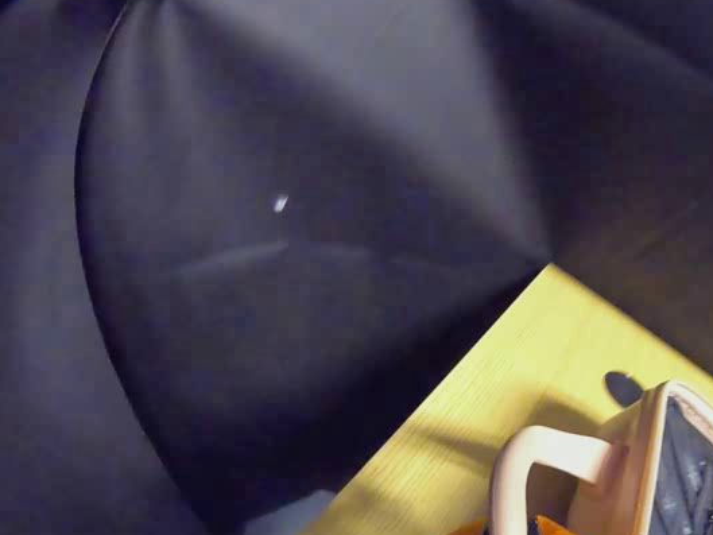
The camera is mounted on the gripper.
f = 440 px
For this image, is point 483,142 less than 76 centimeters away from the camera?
Yes.

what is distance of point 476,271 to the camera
43.2 centimeters.

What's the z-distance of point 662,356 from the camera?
35.4 centimeters.

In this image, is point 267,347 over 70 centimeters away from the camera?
No.

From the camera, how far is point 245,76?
25.9 centimeters.

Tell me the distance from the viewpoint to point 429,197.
37.7 centimeters.

